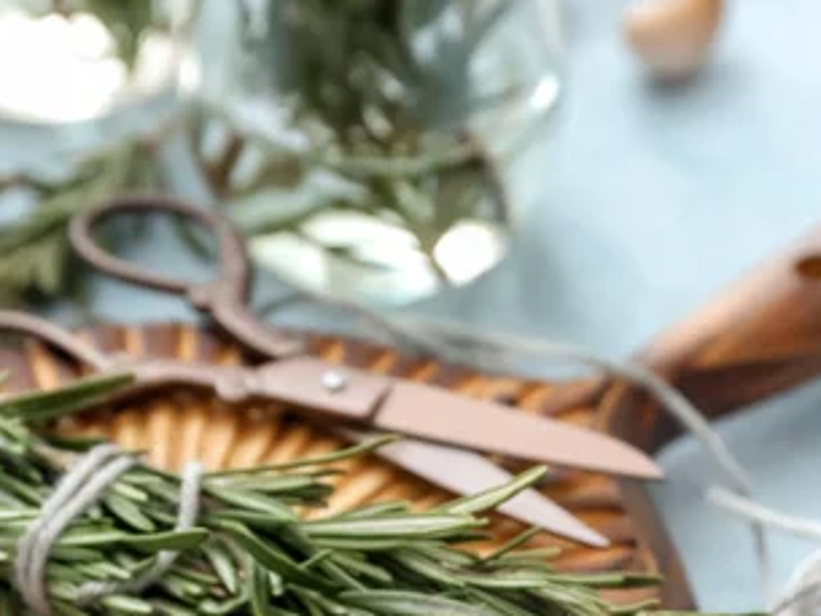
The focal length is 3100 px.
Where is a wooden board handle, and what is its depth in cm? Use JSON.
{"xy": [792, 313], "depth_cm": 66.2}
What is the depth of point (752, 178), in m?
0.774
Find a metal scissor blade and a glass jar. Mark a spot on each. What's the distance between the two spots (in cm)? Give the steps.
Metal scissor blade: pixel (434, 415), depth ≈ 60.8 cm
Glass jar: pixel (383, 82), depth ≈ 67.5 cm
Offset in the image plane ≈ 7.6 cm
Depth offset = 67.5 − 60.8 = 6.7 cm
Straight-line distance = √(offset in the image plane² + depth offset²) = √(7.6² + 6.7²) = 10.1 cm
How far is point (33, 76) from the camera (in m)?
0.742
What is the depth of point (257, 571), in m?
0.552
